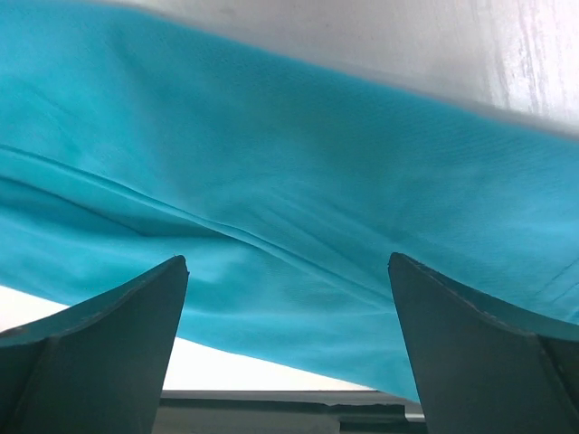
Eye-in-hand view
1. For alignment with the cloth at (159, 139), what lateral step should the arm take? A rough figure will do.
6cm to the left.
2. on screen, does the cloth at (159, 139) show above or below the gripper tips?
The cloth at (159, 139) appears above the gripper tips in the picture.
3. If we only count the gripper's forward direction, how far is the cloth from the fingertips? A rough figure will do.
Looks like 5cm.
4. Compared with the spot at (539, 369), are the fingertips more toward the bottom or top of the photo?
The fingertips are closer to the top edge than the spot at (539, 369).
